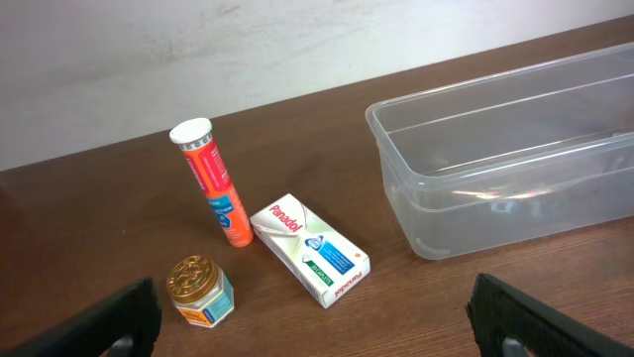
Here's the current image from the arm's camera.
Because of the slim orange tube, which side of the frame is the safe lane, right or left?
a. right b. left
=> a
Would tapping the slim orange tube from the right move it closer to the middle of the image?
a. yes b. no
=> b
